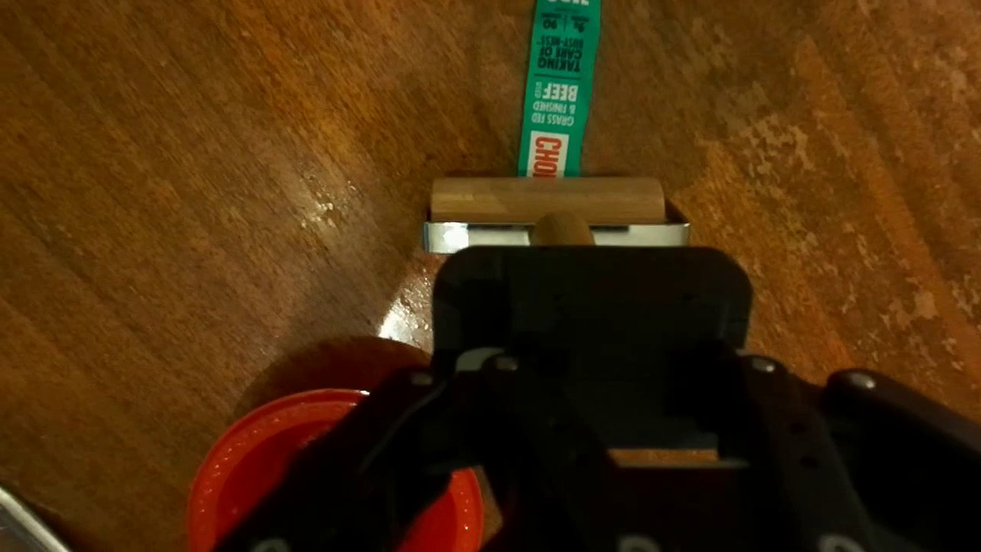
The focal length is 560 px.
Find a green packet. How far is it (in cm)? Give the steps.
Position in the image: (542, 146)
Endpoints: (526, 83), (591, 91)
Size in the image = √((591 − 526)² + (91 − 83)²) = 65 px
Real size ≈ 3.5 cm
Depth = focal length × real size / size in the image = 560 × 3.5 / 65 = 30.2 cm
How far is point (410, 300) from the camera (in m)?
0.32
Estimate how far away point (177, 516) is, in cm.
33.6
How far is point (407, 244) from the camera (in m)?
0.32
